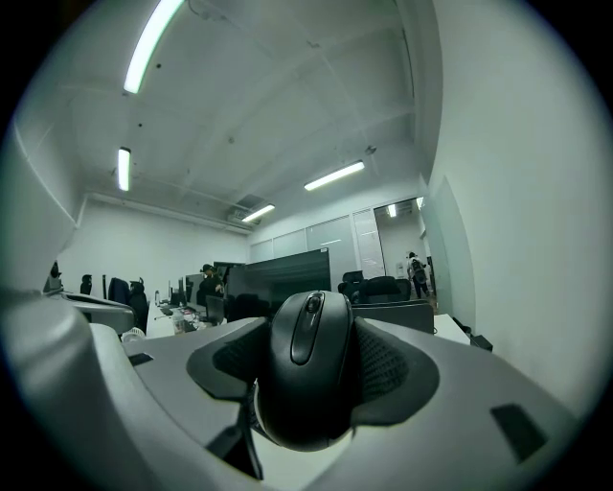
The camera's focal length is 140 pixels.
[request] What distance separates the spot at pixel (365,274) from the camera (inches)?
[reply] In camera coordinates, the spot at pixel (365,274) has a depth of 119.6 inches.
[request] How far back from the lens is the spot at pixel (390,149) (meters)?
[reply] The distance from the camera to the spot at pixel (390,149) is 3.009 meters.
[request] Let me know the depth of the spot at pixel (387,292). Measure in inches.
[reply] The depth of the spot at pixel (387,292) is 54.2 inches.
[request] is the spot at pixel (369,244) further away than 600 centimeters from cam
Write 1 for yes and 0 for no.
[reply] 0
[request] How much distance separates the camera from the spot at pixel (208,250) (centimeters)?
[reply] Relative to the camera, the spot at pixel (208,250) sits at a depth of 447.8 centimeters.
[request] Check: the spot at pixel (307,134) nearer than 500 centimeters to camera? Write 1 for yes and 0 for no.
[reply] 1
